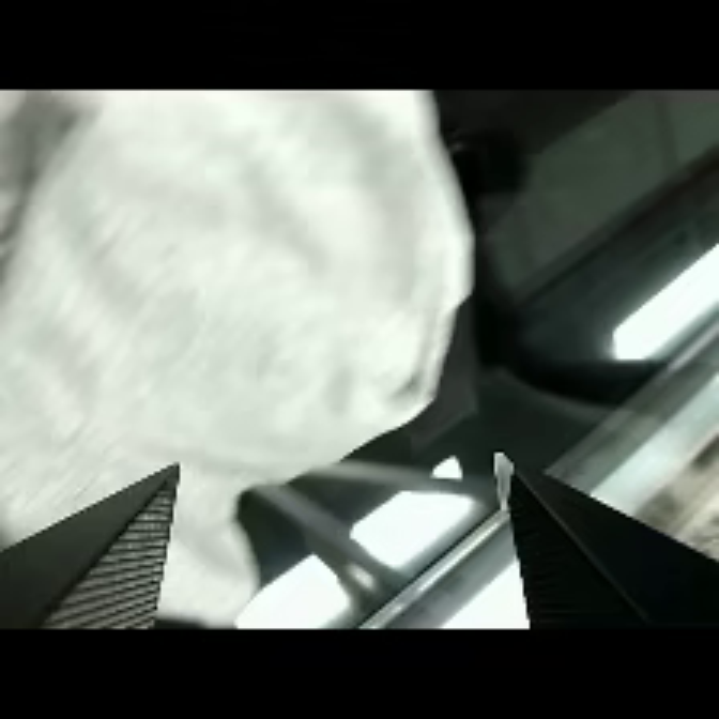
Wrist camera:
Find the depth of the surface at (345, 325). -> 38.2 centimetres.
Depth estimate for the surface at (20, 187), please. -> 29.0 centimetres.
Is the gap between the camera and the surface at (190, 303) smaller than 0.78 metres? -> Yes.
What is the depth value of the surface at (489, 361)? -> 44.5 centimetres.
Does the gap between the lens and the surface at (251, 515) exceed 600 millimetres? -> No.
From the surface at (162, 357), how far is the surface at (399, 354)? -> 13.0 centimetres.
